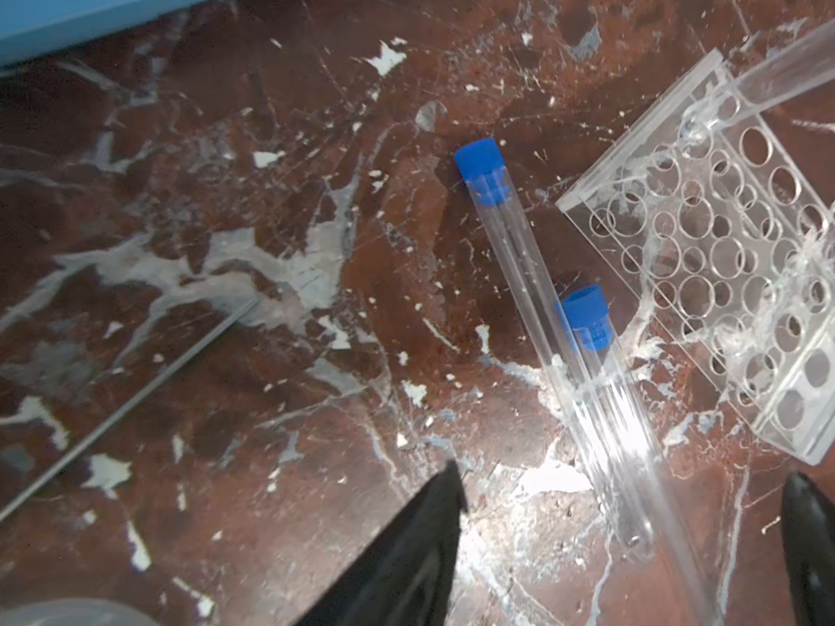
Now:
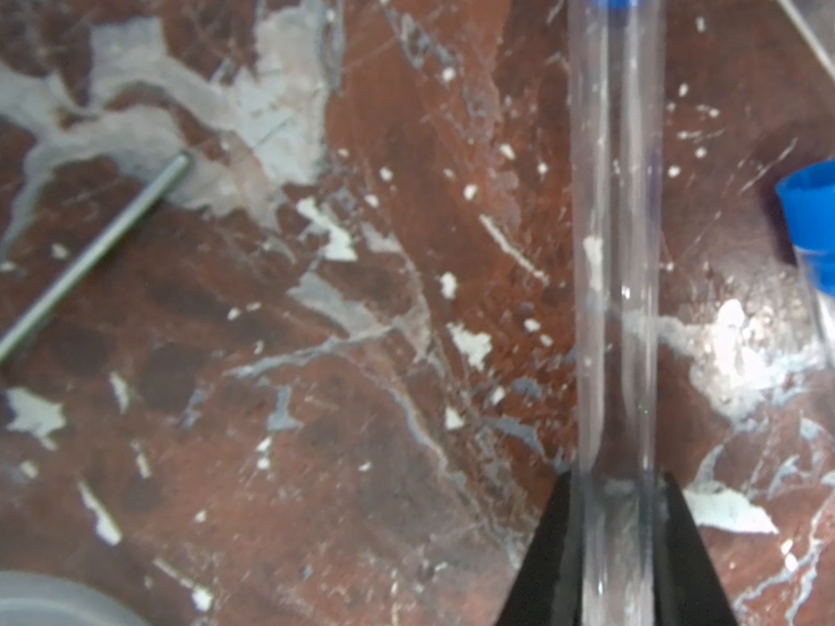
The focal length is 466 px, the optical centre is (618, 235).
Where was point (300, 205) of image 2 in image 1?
[320, 320]
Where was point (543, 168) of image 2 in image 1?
[457, 292]
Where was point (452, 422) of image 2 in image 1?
[400, 442]
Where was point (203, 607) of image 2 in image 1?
[205, 613]
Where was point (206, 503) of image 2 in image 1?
[224, 524]
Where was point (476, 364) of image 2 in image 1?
[417, 403]
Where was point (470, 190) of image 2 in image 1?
[418, 306]
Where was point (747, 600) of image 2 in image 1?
[581, 538]
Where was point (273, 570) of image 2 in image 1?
[265, 571]
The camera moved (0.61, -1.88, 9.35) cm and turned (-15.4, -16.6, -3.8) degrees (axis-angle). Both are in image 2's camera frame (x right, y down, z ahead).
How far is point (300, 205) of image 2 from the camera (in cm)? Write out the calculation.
In image 1: (320, 320)
Lens distortion: small
Corrected for the turn = (320, 320) rotated by (15.4, 16.6, 3.8) degrees = (486, 177)
Disparity in x = 486 - 300 = 186 px
Pixels from centre = 486 - 618 = -132 px
Depth = (focal length * move right - pixels from centre * move ahead) / disparity = (466 * 0.61 - (-132) * 9.35) / 186 = (284.26 - (-1234.2)) / 186 = 1518.46 / 186 = 8.2 cm
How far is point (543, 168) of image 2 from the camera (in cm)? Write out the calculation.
In image 1: (457, 292)
Lens distortion: small
Corrected for the turn = (457, 292) rotated by (15.4, 16.6, 3.8) degrees = (599, 160)
Disparity in x = 599 - 543 = 56 px
Pixels from centre = 599 - 618 = -19 px
Depth = (focal length * move right - pixels from centre * move ahead) / disparity = (466 * 0.61 - (-19) * 9.35) / 56 = (284.26 - (-177.65)) / 56 = 461.91 / 56 = 8.2 cm
